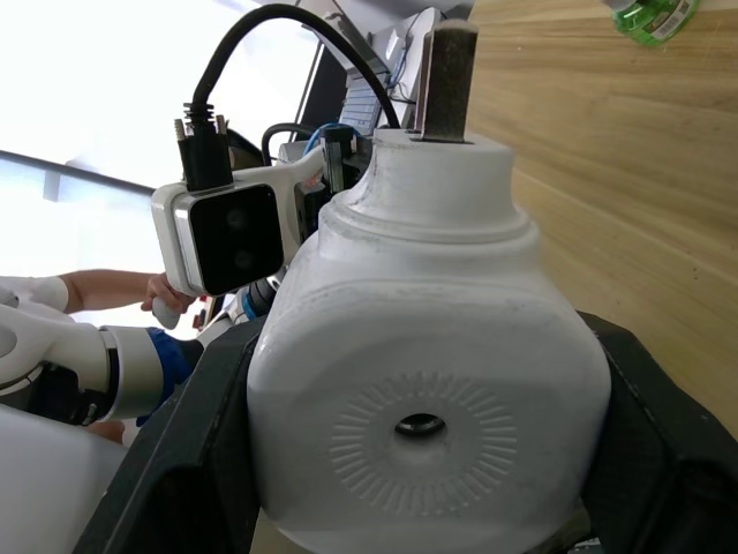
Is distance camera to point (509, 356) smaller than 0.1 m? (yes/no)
yes

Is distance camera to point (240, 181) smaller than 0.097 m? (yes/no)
no

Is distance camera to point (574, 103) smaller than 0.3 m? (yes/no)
no

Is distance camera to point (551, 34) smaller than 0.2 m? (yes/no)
no

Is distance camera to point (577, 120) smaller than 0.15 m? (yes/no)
no

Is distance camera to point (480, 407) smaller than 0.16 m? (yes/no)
yes

